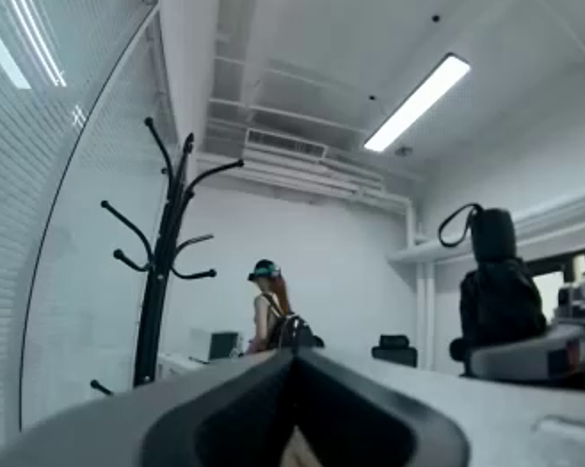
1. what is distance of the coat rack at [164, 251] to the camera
0.67 m
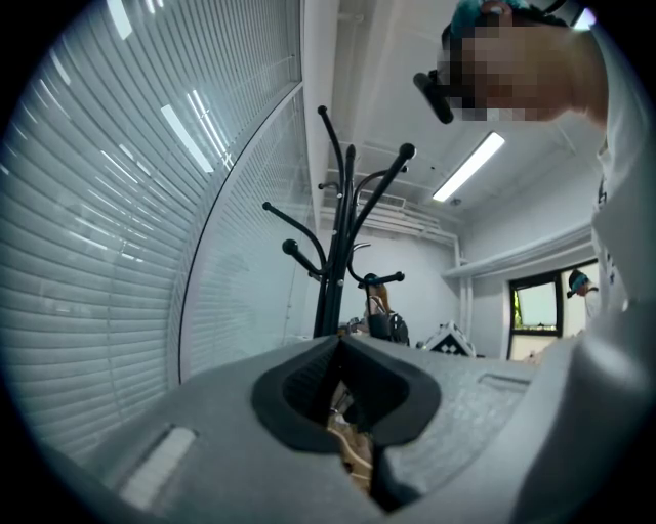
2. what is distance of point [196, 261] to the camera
0.33 m
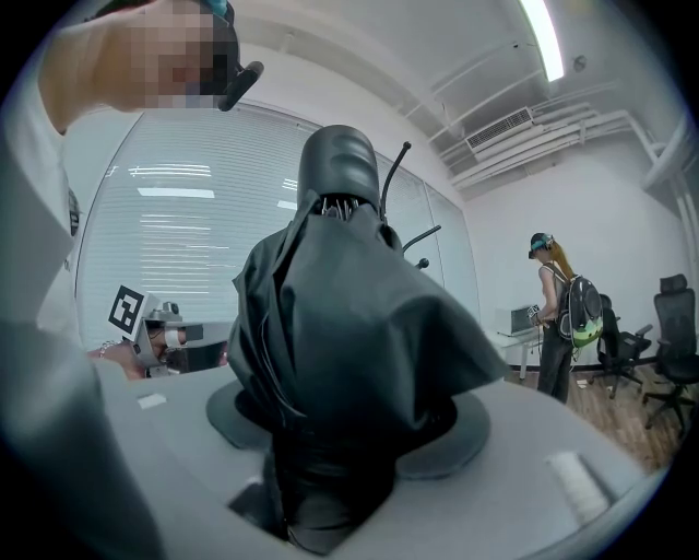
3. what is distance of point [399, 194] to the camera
1.21 m
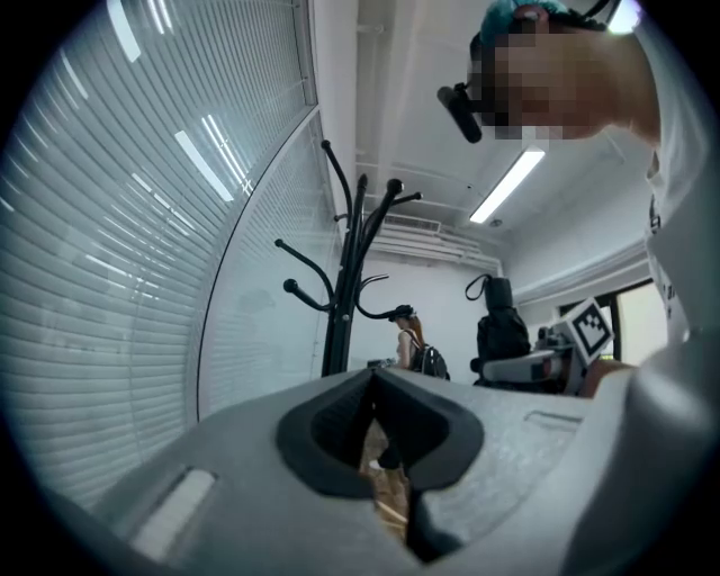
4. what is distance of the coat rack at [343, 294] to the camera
0.35 m
